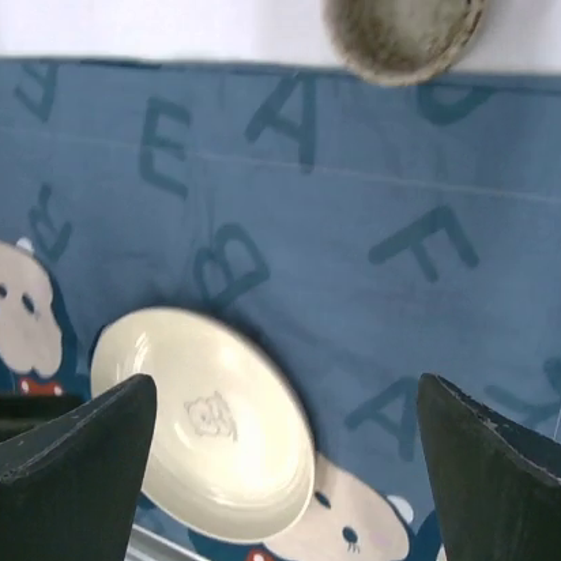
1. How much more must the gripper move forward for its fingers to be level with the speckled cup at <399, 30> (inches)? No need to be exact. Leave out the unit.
8
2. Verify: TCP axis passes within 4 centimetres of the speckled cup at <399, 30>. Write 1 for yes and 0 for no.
0
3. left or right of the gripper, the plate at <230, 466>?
left
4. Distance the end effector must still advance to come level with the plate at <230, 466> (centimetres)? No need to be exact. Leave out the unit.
10
